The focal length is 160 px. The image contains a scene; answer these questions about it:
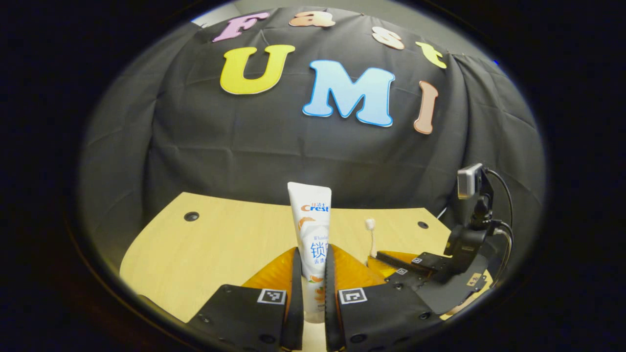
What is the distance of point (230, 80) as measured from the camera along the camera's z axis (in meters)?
0.524

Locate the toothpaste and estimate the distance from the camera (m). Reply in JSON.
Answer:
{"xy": [310, 230], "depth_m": 0.111}

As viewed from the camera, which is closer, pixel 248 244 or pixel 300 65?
pixel 248 244

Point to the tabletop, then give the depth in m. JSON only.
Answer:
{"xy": [205, 244], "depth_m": 0.338}

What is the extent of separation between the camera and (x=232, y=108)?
587 mm

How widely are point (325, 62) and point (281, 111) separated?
35.6cm

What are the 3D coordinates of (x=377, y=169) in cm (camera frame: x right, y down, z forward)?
(33.8, -6.4, 77.0)

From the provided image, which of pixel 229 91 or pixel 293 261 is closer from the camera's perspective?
pixel 293 261

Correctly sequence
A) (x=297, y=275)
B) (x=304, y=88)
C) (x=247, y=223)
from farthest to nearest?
1. (x=304, y=88)
2. (x=247, y=223)
3. (x=297, y=275)

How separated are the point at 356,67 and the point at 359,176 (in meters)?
0.647

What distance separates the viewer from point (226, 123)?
61.1 cm

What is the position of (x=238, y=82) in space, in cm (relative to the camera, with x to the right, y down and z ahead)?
(-35.4, -52.5, 53.7)

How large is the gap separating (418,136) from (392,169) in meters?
0.273

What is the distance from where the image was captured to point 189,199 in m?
0.520

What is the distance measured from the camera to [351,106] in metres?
0.641

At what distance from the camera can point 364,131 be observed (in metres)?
0.691

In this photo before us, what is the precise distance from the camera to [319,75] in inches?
22.35

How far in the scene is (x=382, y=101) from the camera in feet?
2.050

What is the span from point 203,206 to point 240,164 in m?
0.293
